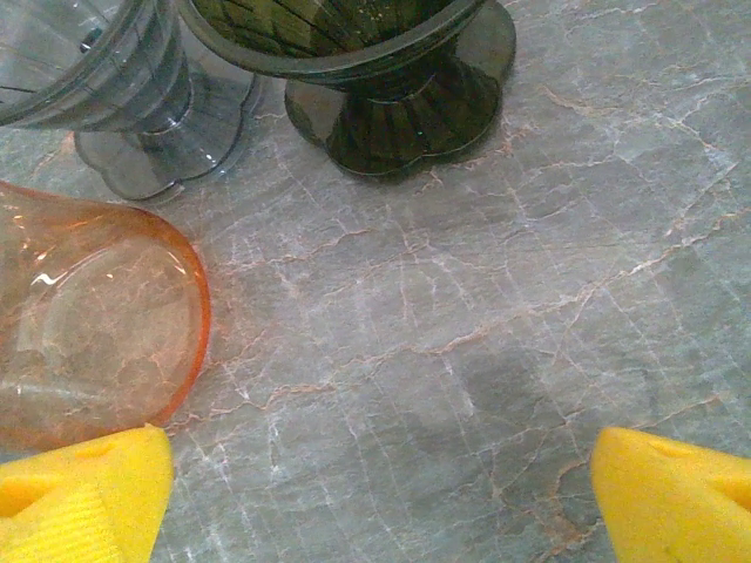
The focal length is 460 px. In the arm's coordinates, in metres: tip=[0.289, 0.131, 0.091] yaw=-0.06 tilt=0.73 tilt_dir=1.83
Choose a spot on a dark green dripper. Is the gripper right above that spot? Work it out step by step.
Dark green dripper: at (376, 70)
Spot straight below the gripper: (438, 421)
Gap right in the image ~ -0.004 m
Gap up in the image ~ 0.093 m
Image right, in the arm's axes = (cos(yaw), sin(yaw)) = (cos(-0.06), sin(-0.06)) = (0.998, -0.060)
Image up, in the arm's axes = (-sin(yaw), cos(yaw)) = (0.060, 0.998)
Move = gap right * image right + gap up * image up = -0.004 * (0.998, -0.060) + 0.093 * (0.060, 0.998) = (0.002, 0.093) m
New position = tip + move = (0.289, 0.131) + (0.002, 0.093) = (0.291, 0.224) m
Distance to move = sqrt(0.002**2 + 0.093**2) = 0.093 m
Lined up (within 0.02 m)? 0.093 >= 0.02, so no
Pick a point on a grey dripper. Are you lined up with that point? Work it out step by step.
Grey dripper: at (106, 59)
Spot straight below the gripper: (438, 421)
Gap right in the image ~ -0.086 m
Gap up in the image ~ 0.107 m
Image right, in the arm's axes = (cos(yaw), sin(yaw)) = (cos(-0.06), sin(-0.06)) = (0.998, -0.060)
Image up, in the arm's axes = (-sin(yaw), cos(yaw)) = (0.060, 0.998)
Move = gap right * image right + gap up * image up = -0.086 * (0.998, -0.060) + 0.107 * (0.060, 0.998) = (-0.079, 0.112) m
New position = tip + move = (0.289, 0.131) + (-0.079, 0.112) = (0.210, 0.243) m
Distance to move = sqrt((-0.079)**2 + 0.112**2) = 0.137 m
Lined up (within 0.02 m)? 0.137 >= 0.02, so no
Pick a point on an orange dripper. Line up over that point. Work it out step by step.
Orange dripper: at (82, 340)
Spot straight below the gripper: (438, 421)
Gap right in the image ~ -0.163 m
Gap up in the image ~ 0.032 m
Image right, in the arm's axes = (cos(yaw), sin(yaw)) = (cos(-0.06), sin(-0.06)) = (0.998, -0.060)
Image up, in the arm's axes = (-sin(yaw), cos(yaw)) = (0.060, 0.998)
Move = gap right * image right + gap up * image up = -0.163 * (0.998, -0.060) + 0.032 * (0.060, 0.998) = (-0.161, 0.042) m
New position = tip + move = (0.289, 0.131) + (-0.161, 0.042) = (0.128, 0.173) m
Distance to move = sqrt((-0.161)**2 + 0.042**2) = 0.166 m
Lined up before the move (within 0.02 m)? 0.166 >= 0.02, so no
